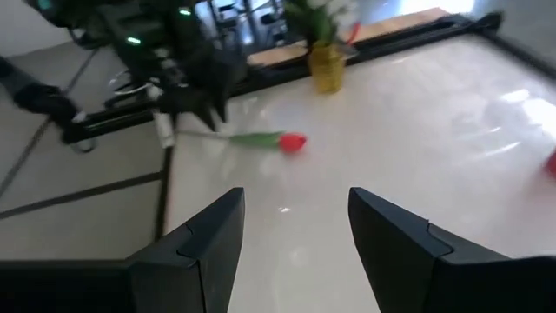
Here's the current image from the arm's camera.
grip width for the yellow vase at (327, 64) (m):
0.072
nearest to cam (the red tulip at (292, 139)|the yellow vase at (327, 64)):
red tulip
